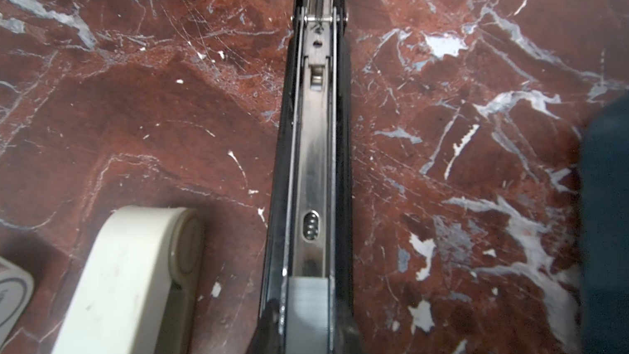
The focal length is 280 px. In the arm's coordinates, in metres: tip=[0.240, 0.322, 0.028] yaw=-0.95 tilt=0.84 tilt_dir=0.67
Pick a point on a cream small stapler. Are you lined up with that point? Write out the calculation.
Cream small stapler: pixel (120, 352)
Going straight down, the gripper lands at: (301, 305)
Error right in the image ≈ -0.049 m
Error up in the image ≈ -0.007 m
Image right, in the arm's axes = (cos(yaw), sin(yaw)) = (cos(-0.95), sin(-0.95)) = (0.582, -0.813)
Image up, in the arm's axes = (-sin(yaw), cos(yaw)) = (0.813, 0.582)
Move = error right × image right + error up × image up = -0.049 × (0.582, -0.813) + (-0.007) × (0.813, 0.582) = (-0.034, 0.036) m
Target = tip + move = (0.240, 0.322) + (-0.034, 0.036) = (0.206, 0.358) m
Distance to move = √((-0.034)² + 0.036²) = 0.050 m
Lined up (within 0.02 m)? 0.050 ≥ 0.02, so no
